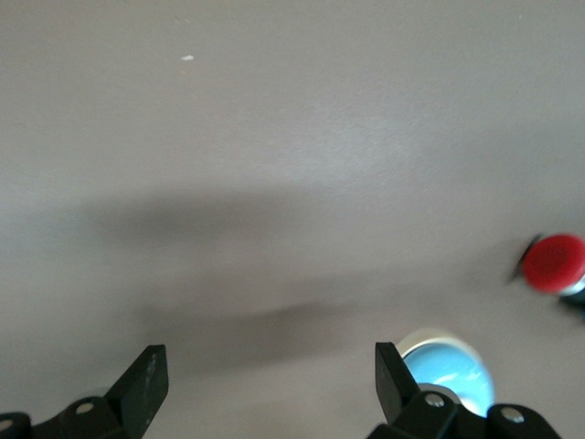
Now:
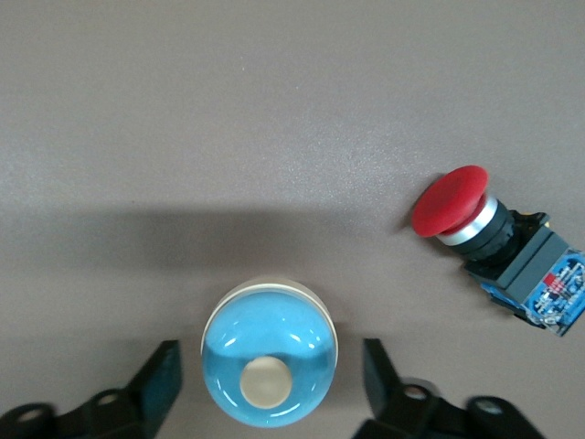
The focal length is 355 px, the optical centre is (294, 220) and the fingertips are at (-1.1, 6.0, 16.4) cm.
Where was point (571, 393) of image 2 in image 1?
out of view
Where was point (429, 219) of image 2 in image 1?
[547, 278]
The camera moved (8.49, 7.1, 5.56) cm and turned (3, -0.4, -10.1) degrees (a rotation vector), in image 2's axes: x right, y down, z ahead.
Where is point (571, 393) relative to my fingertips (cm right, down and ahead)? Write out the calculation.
In image 1: out of view, so can't triangulate
Estimated depth ≈ 17.7 cm
Right of the camera ≈ 14.0 cm
Down from the camera ≈ 8.7 cm
From the fingertips = (right, down, depth) − fingertips = (14.0, 8.7, 17.7) − (-1.1, 6.0, 16.4) = (15.1, 2.7, 1.3) cm
Is that point where the fingertips would close? no
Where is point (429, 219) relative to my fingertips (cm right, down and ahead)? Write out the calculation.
In image 1: (547, 278)
Lens distortion: small
With the camera's turn undone = (547, 278) rotated by (-3, 0.4, 10.1) degrees = (538, 342)
Parallax in y = 342 − 219 = 123 px
Pixels from centre = 342 − 220 = 122 px
Depth = (focal length × move down − pixels from centre × move ahead) / parallax = (355 × 7.1 − 122 × 5.56) / 123 = (2520.5 − 678.32) / 123 = 1842.18 / 123 = 15.0 cm
Right of the camera = (x − centre x) × depth / focal length = (429 − 294) × 15.0 / 355 = 5.7 cm
Down from the camera = (y − centre y) × depth / focal length = (219 − 220) × 15.0 / 355 = 0.0 cm
From the fingertips = (right, down, depth) − fingertips = (5.7, 0.0, 15.0) − (-1.1, 6.0, 16.4) = (6.8, -6.0, -1.4) cm
Is that point where the fingertips would close? no
